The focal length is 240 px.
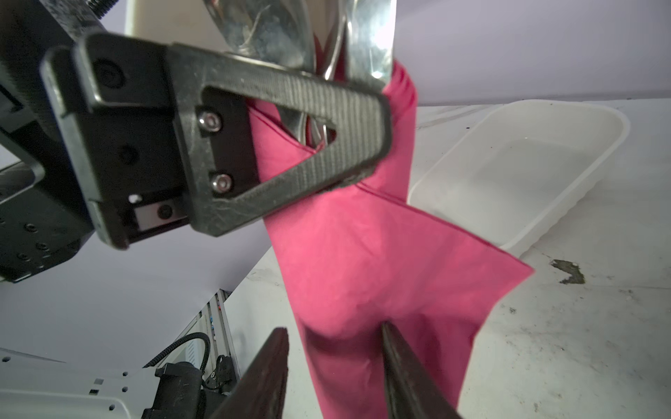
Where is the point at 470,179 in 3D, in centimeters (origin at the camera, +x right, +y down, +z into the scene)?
(24.0, -3.7, 40.6)

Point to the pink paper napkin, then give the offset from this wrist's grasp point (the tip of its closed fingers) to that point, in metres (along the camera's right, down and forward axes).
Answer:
(362, 261), offset (0.012, -0.031, -0.012)

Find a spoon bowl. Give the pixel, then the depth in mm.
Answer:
(265, 32), 77 mm

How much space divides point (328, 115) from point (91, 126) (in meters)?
0.075

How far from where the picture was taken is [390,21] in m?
0.060

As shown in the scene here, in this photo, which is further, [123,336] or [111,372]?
[123,336]

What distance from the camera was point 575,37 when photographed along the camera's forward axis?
1.165 feet

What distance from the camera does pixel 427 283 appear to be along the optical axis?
0.292 ft

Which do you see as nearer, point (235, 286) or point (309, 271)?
point (309, 271)

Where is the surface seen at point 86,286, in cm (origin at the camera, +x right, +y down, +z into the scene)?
(-52.8, 17.0, 50.6)

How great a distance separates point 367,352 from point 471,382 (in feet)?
0.819

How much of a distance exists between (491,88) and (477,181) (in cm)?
23.7

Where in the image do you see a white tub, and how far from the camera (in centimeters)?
[509, 163], 38.2 centimeters

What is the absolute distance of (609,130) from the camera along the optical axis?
28.5cm

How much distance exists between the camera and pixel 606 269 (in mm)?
251

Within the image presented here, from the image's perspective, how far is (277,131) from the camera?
92 millimetres

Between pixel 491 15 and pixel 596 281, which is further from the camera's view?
pixel 491 15

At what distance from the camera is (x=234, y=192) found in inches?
3.74

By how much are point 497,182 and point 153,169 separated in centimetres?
43.8

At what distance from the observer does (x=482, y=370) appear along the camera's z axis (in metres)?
0.259
